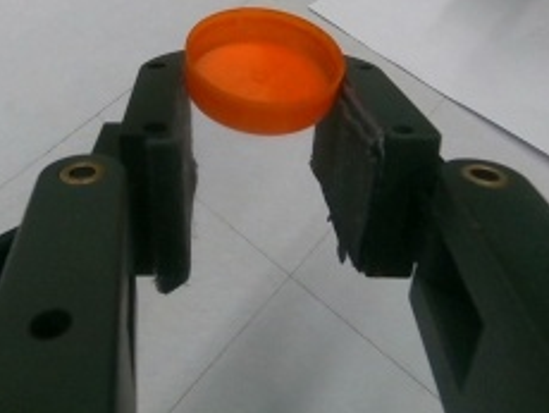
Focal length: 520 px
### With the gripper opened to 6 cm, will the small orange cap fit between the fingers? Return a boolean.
true

